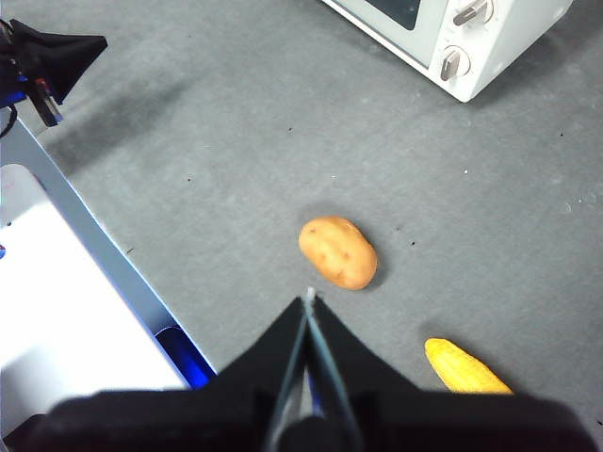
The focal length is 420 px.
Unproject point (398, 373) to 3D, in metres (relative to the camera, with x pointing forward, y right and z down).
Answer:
(0.086, 0.018, 0.030)

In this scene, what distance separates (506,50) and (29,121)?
603 mm

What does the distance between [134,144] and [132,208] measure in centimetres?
9.1

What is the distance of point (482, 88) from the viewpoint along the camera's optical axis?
559mm

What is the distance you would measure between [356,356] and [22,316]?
50.1 centimetres

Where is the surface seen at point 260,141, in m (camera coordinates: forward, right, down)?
(0.544, -0.062, -0.106)

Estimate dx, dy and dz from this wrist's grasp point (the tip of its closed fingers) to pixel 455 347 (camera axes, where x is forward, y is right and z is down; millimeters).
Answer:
(284, 144, 94)

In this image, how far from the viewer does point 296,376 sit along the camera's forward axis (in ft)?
0.341

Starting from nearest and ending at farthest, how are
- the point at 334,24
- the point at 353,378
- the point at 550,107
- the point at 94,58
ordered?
the point at 353,378 → the point at 94,58 → the point at 550,107 → the point at 334,24

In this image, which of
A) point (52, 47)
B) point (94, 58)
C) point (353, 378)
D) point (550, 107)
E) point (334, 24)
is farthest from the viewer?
point (334, 24)

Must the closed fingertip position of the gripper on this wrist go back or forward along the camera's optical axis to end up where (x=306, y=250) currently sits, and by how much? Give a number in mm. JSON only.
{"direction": "forward", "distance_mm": 317}

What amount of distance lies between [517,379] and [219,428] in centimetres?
45.6

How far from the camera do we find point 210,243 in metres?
0.495

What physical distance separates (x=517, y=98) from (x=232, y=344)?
46.7cm

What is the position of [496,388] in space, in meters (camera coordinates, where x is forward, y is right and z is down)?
(0.386, 0.169, 0.149)

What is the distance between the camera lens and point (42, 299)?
1.551 ft

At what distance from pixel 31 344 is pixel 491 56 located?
1.900 feet

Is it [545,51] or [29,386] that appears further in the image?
[545,51]

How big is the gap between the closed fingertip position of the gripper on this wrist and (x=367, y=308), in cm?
34.0

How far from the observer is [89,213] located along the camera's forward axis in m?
0.518

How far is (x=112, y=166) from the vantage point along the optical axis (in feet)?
1.765

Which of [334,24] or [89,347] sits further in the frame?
[334,24]

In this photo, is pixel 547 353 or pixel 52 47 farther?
pixel 52 47

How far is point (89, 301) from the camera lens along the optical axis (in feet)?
1.545

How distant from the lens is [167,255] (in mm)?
491

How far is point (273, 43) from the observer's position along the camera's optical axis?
60.2 cm

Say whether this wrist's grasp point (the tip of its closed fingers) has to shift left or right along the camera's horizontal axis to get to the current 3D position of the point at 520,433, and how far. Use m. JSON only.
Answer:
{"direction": "right", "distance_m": 0.026}
